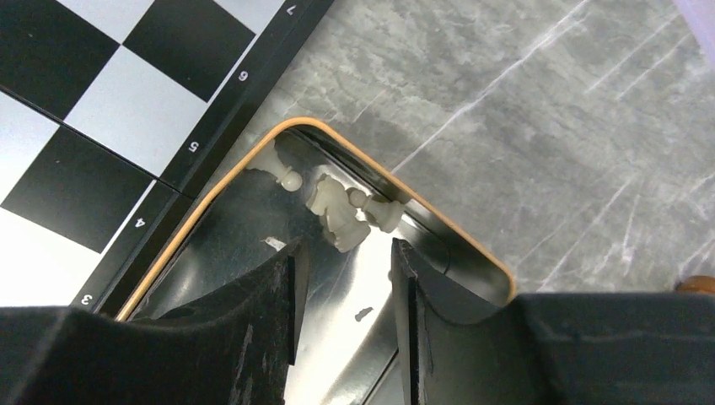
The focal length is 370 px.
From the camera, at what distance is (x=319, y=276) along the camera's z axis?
170 mm

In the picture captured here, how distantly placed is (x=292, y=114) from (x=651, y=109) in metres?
0.23

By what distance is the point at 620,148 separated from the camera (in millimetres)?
230

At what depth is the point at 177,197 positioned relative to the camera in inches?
5.24

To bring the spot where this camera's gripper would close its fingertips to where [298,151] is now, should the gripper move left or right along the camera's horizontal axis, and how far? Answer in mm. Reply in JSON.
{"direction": "left", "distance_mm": 23}

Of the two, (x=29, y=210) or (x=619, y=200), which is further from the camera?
(x=619, y=200)

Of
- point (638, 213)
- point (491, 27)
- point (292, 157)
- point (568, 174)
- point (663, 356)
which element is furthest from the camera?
point (638, 213)

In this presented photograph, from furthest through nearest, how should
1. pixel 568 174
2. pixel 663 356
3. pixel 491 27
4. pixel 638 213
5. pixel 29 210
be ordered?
pixel 638 213 → pixel 568 174 → pixel 491 27 → pixel 29 210 → pixel 663 356

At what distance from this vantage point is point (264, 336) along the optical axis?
98 mm

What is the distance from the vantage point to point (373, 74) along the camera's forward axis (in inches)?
6.66

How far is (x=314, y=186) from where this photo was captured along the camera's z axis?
0.16m

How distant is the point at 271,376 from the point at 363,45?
0.453 feet

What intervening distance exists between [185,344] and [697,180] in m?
0.34

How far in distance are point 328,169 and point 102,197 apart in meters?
0.09

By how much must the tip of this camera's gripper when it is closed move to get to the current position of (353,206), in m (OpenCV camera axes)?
(0.001, -0.016, 0.018)

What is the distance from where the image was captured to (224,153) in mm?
137

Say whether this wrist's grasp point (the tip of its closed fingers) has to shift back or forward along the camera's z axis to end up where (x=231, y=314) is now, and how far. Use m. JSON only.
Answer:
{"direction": "back", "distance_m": 0.070}

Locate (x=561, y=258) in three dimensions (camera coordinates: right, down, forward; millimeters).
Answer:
(121, 36, 224)

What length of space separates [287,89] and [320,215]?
57 mm

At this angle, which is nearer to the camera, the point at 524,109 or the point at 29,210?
the point at 29,210

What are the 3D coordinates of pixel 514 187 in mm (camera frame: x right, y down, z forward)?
(85, -7, 205)

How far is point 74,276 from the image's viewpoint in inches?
4.91

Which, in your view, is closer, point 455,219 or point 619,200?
point 455,219

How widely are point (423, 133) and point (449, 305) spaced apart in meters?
0.12

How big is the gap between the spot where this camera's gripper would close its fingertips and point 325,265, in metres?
0.03

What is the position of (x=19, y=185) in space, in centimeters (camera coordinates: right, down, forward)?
(-11.1, -0.5, 11.7)

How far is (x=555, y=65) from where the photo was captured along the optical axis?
8.05 inches
